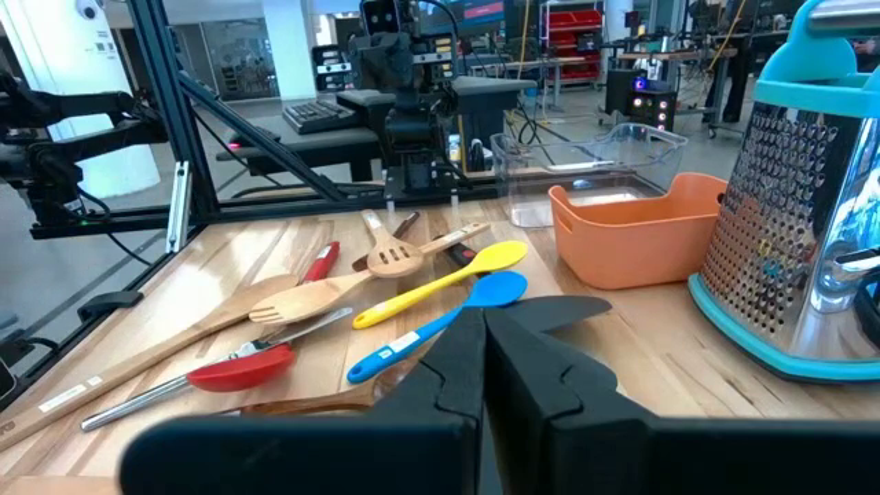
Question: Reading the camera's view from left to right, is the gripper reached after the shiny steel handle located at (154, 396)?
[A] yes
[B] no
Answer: A

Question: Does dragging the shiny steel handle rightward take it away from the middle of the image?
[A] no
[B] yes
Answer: A

